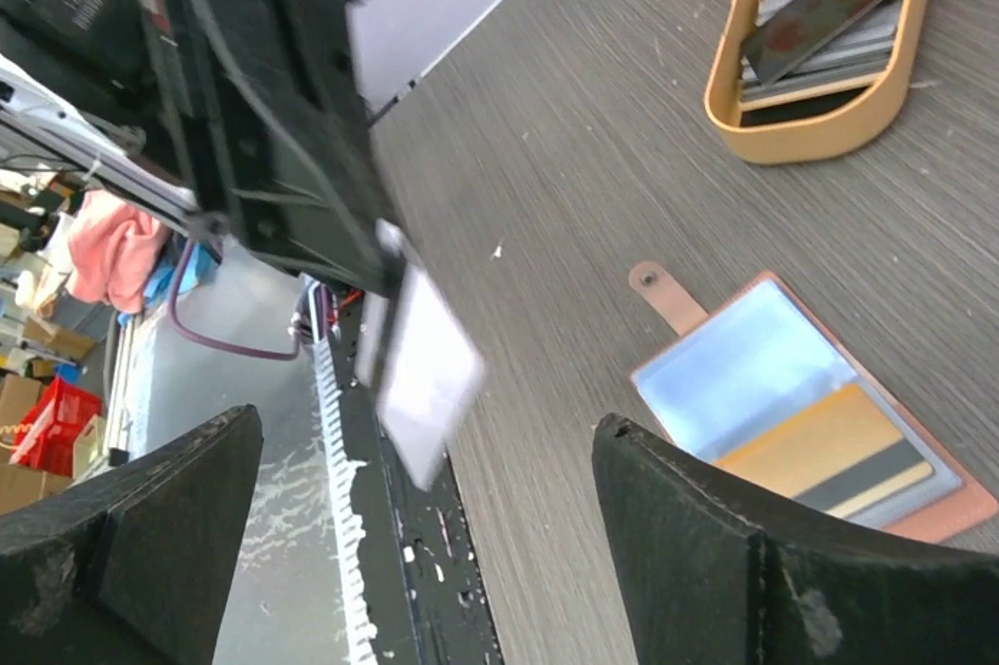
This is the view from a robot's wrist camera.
From the fingertips, how far forward (along the gripper axis) is the single credit card at (424, 364)? (Unit: inches) Tell me briefly.
Looks like 1.3 inches.
How far does the arm still need to advance before the fingertips are even with the card holder at (770, 383)? (Unit: inches) Tell me briefly.
About 4.5 inches.
How far is the card holder at (770, 383) displaced sideways from the gripper fingers? (Unit: inches) Tell me briefly.
7.2 inches to the right.
gripper axis vs the single credit card at (424, 364): inside 0.33 inches?
No
